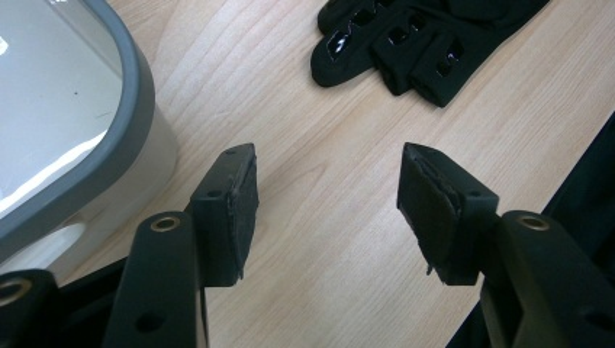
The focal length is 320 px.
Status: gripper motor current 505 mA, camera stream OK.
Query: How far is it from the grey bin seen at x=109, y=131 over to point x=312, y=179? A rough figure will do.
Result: 115 mm.
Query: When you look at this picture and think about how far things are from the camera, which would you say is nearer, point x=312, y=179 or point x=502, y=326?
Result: Point x=502, y=326.
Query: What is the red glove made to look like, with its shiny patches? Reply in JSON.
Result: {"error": "the glove is black, not red", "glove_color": "black", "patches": "glossy black strips on the fingers"}
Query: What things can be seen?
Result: There is a grey-rimmed container, a glove, a dark item at the right edge and the gripper's two jaws, over a wood-grain surface.
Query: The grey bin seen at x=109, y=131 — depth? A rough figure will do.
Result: 86 mm.
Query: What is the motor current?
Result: The gripper motor current is 505 mA.
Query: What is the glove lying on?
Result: A light wood-grain surface.
